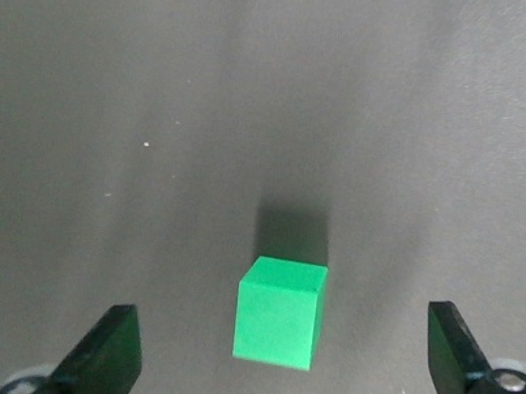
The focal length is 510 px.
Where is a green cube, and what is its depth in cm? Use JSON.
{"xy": [279, 291], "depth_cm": 21.5}
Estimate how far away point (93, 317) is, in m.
0.27
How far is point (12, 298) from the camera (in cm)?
27.8
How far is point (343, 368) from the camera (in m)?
0.26
